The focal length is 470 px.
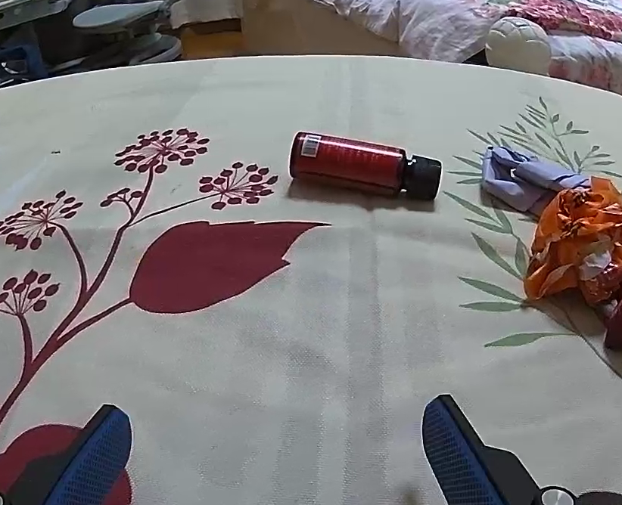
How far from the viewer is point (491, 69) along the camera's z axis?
1.225ft

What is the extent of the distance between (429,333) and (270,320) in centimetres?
5.8

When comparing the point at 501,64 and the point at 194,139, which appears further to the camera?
the point at 501,64

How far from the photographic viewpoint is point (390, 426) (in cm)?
13.5

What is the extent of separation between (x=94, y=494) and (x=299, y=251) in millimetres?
127

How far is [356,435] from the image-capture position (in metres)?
0.133

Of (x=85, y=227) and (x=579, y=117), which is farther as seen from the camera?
(x=579, y=117)

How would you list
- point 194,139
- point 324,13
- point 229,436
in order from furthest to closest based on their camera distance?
point 324,13
point 194,139
point 229,436

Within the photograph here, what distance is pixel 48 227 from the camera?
0.208 m

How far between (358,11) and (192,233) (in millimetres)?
748

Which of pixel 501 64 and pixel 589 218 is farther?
pixel 501 64

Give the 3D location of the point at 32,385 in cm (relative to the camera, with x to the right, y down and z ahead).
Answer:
(-10.0, 4.7, 14.2)

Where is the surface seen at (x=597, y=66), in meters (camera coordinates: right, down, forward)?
(0.473, -0.311, 0.613)

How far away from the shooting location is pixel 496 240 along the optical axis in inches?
7.81

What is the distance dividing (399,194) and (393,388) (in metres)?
0.107

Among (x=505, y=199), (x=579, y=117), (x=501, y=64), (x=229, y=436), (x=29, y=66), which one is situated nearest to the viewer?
(x=229, y=436)

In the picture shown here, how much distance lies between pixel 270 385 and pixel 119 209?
0.417ft

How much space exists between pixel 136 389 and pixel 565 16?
31.45 inches

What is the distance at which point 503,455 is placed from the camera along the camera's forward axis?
0.086 m

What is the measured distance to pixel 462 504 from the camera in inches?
3.39

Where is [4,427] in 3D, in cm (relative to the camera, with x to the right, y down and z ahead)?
(-10.6, 6.0, 12.8)

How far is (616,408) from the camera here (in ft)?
0.443

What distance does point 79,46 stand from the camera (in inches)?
89.14
